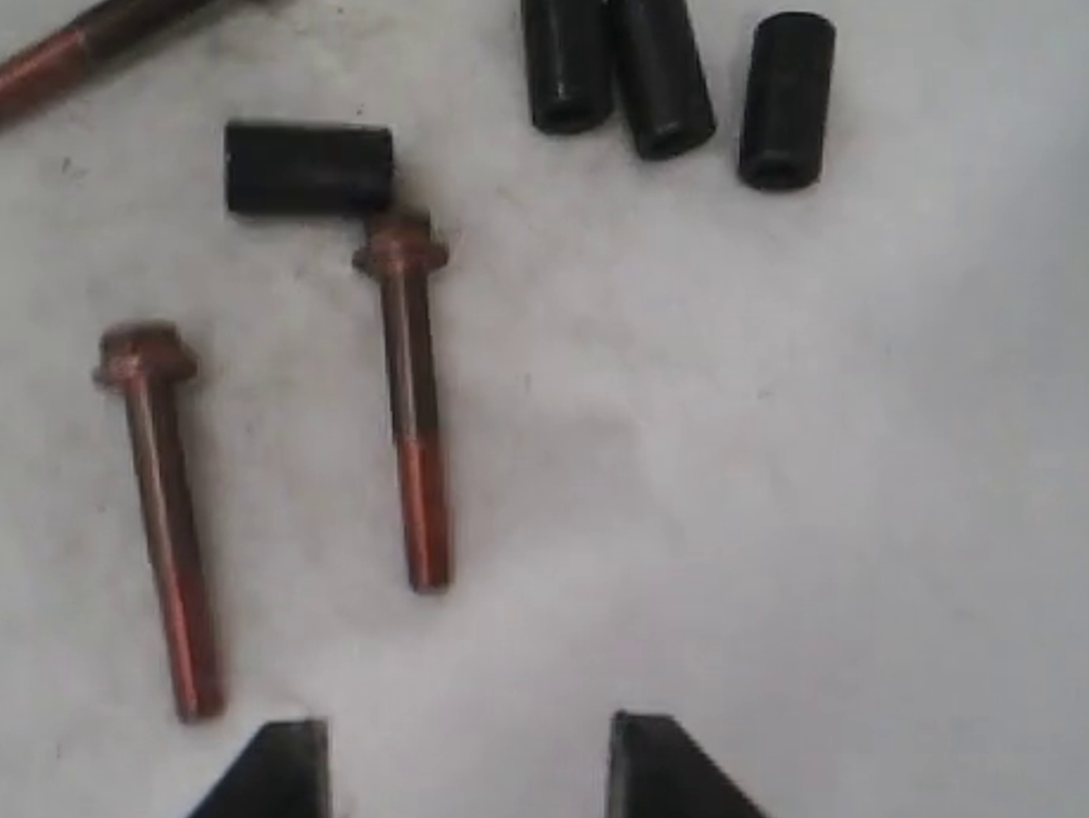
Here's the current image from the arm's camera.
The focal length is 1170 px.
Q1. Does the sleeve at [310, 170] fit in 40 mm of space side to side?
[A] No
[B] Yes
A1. B

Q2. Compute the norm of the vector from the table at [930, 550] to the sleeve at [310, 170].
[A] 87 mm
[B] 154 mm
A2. B

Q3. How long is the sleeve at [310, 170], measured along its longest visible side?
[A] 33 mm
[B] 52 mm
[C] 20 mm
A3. A

